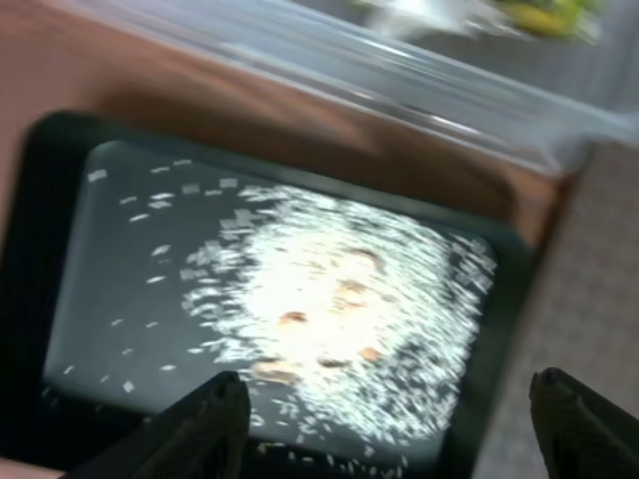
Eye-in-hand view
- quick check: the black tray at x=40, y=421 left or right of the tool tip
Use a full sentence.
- To line up with the black tray at x=40, y=421, the gripper must shift left.
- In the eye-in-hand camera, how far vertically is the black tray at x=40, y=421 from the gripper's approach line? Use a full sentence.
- In the eye-in-hand camera, the up/down gap between the gripper's aim and the black tray at x=40, y=421 is 136 millimeters down.
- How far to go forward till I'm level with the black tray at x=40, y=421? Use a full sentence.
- Measured along the approach axis, the fingertips are short of the black tray at x=40, y=421 by 110 millimeters.
